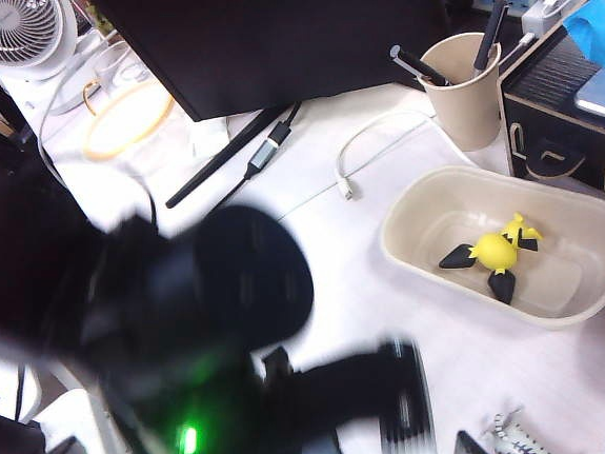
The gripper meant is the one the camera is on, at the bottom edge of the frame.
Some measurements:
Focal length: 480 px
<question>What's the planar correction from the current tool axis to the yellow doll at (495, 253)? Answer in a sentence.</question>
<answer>To line the gripper up with the yellow doll at (495, 253) in its own frame, it should move 150 mm to the right and 126 mm down.</answer>
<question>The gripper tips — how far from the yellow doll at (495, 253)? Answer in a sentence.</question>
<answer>Measured at the fingertips, my distance to the yellow doll at (495, 253) is 339 mm.</answer>
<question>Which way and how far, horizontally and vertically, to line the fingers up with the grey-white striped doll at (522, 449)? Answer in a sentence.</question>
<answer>Centering the claw on the grey-white striped doll at (522, 449) means moving it 144 mm to the right and 199 mm down.</answer>
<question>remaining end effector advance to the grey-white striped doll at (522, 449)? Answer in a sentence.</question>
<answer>Only counting the approach direction, the grey-white striped doll at (522, 449) is forward of the fingertip plane by 146 mm.</answer>
